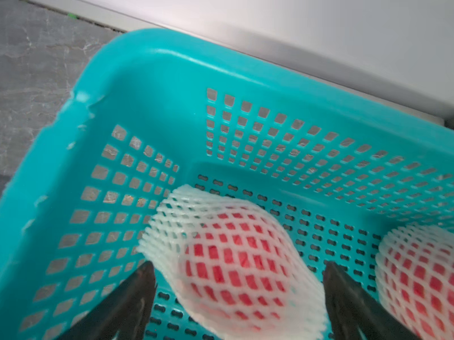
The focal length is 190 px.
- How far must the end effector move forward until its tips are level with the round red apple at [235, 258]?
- About 10 mm
